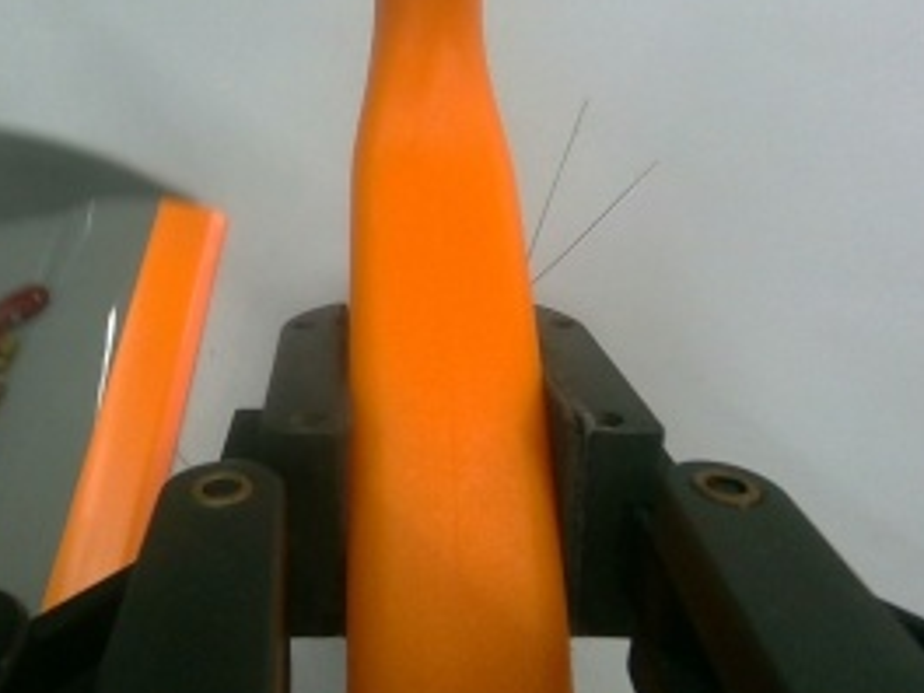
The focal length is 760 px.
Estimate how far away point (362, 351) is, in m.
0.090
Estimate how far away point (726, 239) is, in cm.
18.1
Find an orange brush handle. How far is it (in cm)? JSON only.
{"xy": [460, 673], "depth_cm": 7.2}
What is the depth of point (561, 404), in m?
0.081
